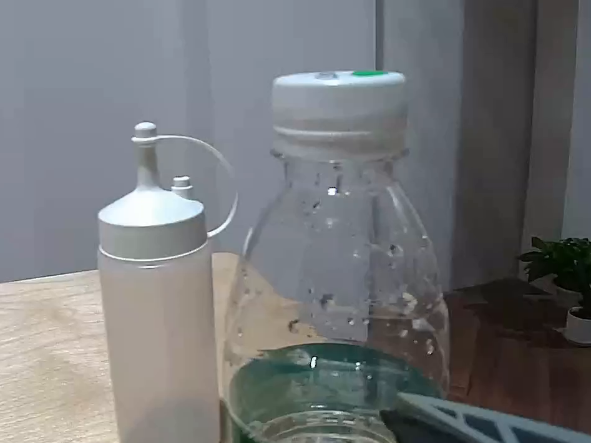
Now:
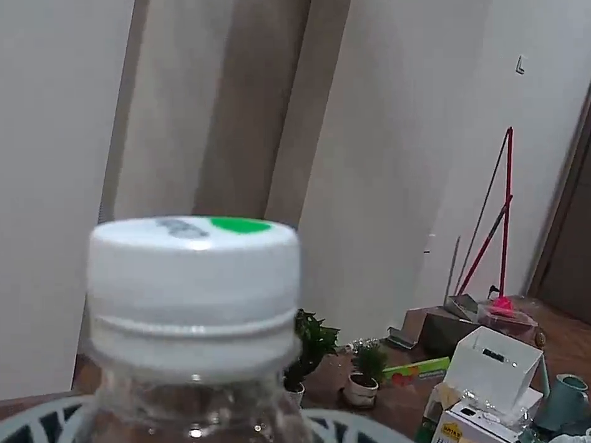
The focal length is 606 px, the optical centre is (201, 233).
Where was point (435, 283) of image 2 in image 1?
out of view
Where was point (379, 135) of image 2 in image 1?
out of view
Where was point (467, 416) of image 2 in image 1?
out of view
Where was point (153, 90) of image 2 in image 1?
[401, 50]
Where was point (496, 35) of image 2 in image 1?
out of view
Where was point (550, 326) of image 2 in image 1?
out of view
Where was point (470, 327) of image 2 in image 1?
out of view
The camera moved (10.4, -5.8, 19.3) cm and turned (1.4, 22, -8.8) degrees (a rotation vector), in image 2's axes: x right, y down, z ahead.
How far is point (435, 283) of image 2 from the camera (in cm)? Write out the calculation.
Match in image 1: out of view, so can't triangulate
Depth by eye ~ 330.5 cm
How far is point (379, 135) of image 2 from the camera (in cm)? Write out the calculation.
Match in image 1: out of view, so can't triangulate
Depth by eye ~ 227.4 cm
